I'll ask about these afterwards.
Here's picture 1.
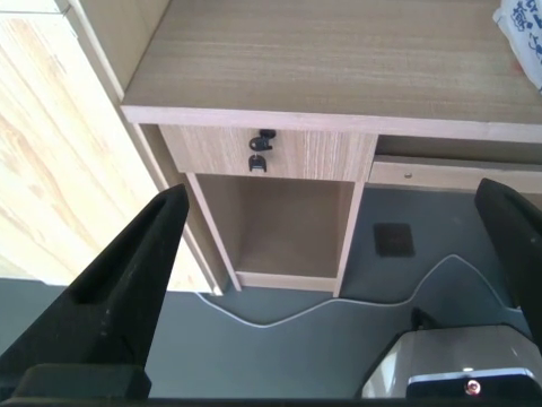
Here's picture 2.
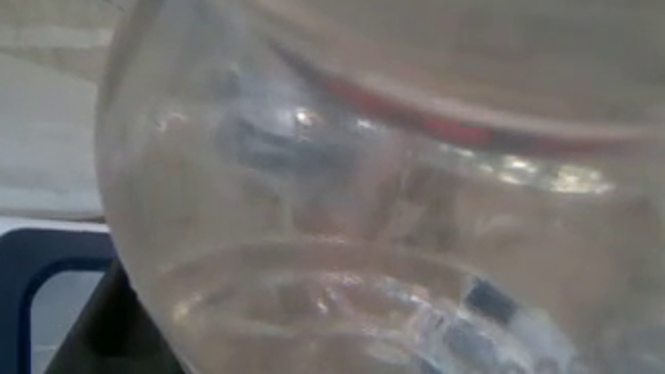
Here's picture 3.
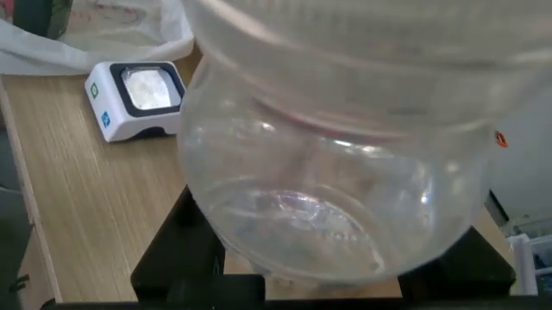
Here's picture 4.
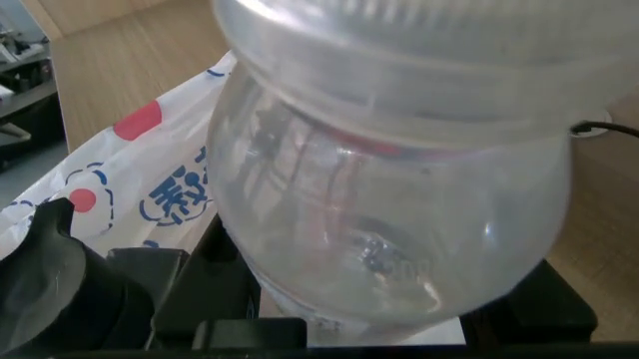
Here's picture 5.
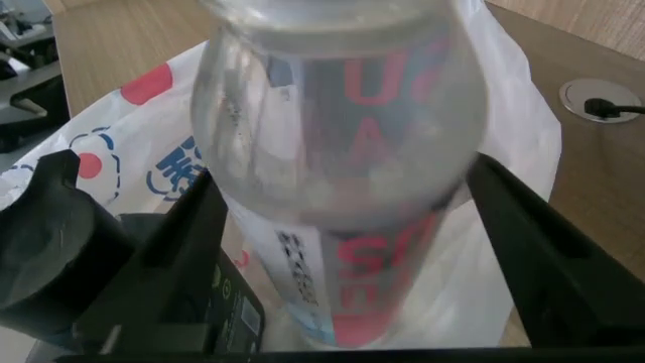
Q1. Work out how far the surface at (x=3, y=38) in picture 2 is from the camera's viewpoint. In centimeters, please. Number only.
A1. 25.4

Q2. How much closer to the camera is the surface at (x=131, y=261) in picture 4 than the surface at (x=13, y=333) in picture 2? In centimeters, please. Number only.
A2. 4.5

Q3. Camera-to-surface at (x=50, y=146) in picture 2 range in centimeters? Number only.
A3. 20.1

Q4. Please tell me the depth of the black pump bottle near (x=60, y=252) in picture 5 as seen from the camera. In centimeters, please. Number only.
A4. 7.4

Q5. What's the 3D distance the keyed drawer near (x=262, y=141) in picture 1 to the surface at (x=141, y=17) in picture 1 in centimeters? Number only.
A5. 22.1

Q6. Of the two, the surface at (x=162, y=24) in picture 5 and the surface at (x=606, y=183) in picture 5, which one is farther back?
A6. surface at (x=162, y=24) in picture 5

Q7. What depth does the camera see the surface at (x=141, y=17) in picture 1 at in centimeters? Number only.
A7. 48.2

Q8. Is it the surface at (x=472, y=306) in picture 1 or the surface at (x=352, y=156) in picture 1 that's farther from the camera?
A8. surface at (x=472, y=306) in picture 1

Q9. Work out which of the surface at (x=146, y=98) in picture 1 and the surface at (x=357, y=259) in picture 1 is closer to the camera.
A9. surface at (x=146, y=98) in picture 1

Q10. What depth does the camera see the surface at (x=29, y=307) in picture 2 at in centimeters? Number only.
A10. 16.8

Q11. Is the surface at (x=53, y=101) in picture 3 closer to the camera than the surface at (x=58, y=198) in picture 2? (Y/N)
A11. N

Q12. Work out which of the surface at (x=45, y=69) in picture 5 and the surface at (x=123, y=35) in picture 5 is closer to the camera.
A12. surface at (x=123, y=35) in picture 5

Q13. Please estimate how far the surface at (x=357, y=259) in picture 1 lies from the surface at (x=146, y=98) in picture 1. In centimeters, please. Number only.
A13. 78.9

